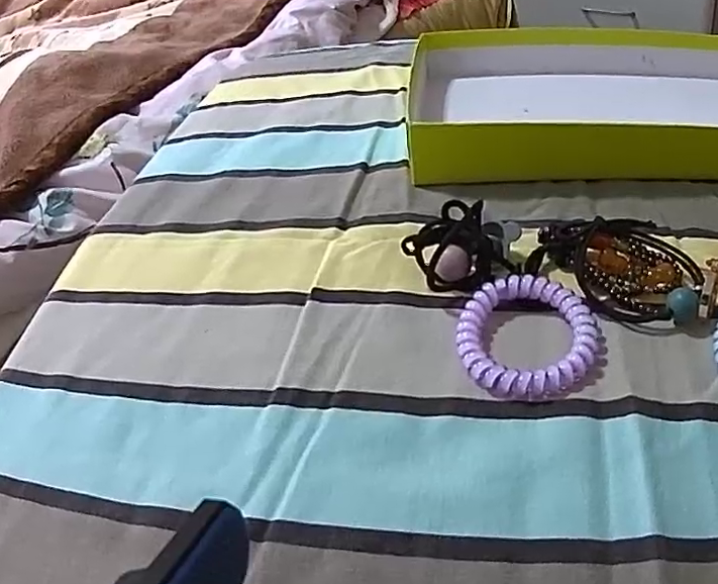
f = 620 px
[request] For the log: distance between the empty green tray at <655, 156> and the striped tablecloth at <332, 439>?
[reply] 20.7 cm
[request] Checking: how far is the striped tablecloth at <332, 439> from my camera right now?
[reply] 20.2 cm
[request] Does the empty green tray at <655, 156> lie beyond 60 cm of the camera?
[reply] no
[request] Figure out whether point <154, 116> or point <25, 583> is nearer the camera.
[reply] point <25, 583>
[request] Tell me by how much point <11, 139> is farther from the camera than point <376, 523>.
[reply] 42.8 cm
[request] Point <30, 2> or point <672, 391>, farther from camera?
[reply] point <30, 2>
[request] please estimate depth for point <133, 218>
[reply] 33.5 cm
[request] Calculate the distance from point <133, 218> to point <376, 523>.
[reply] 23.5 cm
